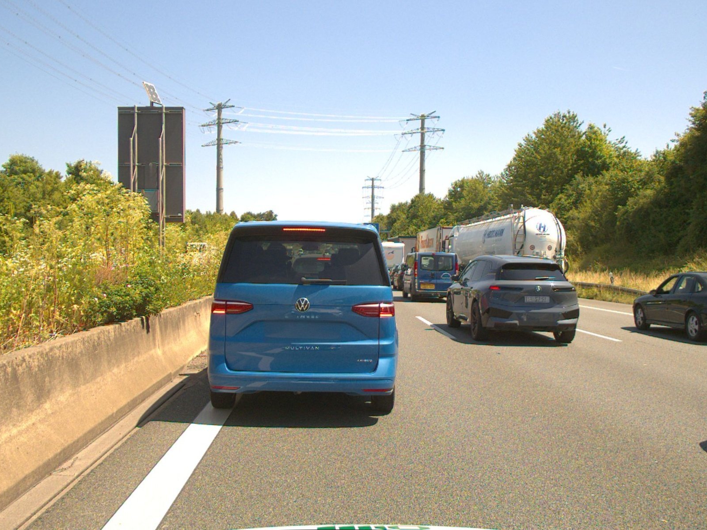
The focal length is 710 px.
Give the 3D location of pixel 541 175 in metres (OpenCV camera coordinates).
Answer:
(17.62, -8.02, 67.53)

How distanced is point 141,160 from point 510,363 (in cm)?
762

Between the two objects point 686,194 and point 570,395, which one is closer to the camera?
point 570,395

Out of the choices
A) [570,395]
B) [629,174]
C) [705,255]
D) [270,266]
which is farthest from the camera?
[629,174]

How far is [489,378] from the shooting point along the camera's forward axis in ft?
31.3

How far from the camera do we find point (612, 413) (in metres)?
7.42

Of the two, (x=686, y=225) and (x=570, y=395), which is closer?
(x=570, y=395)

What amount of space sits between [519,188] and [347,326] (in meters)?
67.8

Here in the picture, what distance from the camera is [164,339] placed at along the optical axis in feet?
31.0

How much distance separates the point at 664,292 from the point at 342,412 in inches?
492

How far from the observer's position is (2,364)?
485 centimetres

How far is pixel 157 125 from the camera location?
13.4 metres

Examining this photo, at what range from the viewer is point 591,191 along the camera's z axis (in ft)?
207

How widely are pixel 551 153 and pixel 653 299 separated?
53031 millimetres

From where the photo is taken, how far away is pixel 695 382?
9552 millimetres

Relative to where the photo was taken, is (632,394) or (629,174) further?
(629,174)

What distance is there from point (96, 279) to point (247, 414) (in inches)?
76.6

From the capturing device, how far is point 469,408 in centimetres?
757

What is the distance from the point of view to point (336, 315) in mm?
6610

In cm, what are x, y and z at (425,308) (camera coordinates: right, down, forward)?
(245, 140, 2435)

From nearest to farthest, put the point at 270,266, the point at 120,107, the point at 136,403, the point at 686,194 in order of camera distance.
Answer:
the point at 270,266, the point at 136,403, the point at 120,107, the point at 686,194

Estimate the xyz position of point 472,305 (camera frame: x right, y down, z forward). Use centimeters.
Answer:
(253, 83, 1529)

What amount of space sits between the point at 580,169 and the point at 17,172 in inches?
2338
